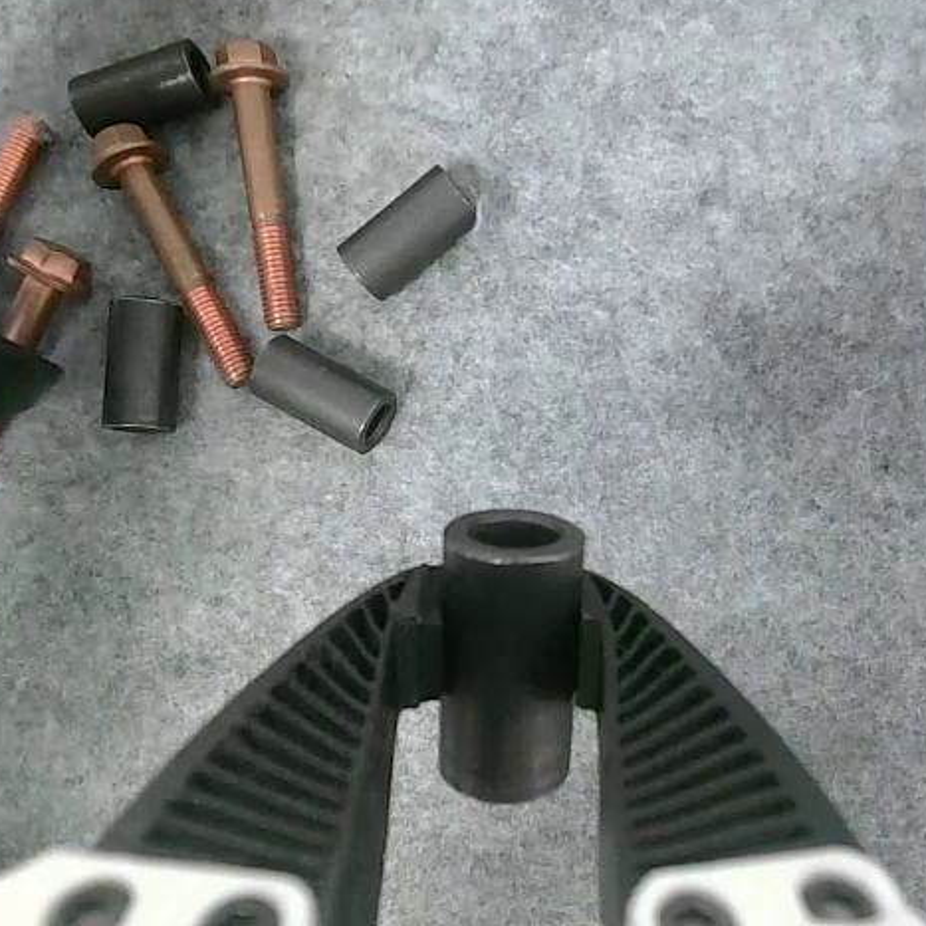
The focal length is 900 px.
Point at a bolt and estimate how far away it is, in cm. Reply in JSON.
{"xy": [129, 161], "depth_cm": 23.7}
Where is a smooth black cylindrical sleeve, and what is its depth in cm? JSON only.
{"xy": [429, 217], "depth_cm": 22.4}
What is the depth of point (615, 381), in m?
0.23
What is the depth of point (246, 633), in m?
0.24
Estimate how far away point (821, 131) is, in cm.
22.7
